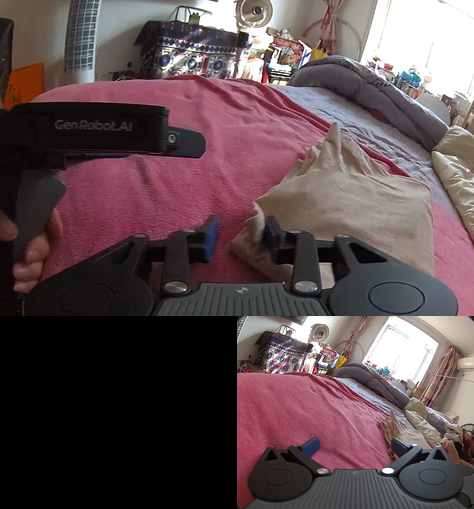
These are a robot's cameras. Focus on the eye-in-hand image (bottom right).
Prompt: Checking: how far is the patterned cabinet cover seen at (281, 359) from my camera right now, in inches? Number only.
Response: 35.5

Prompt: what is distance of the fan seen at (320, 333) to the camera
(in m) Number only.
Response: 1.022

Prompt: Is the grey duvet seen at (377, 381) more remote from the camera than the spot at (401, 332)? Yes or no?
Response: no

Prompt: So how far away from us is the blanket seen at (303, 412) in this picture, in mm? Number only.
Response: 175

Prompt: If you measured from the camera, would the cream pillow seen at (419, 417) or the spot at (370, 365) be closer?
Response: cream pillow seen at (419, 417)

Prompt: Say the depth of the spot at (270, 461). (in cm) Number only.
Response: 5.5

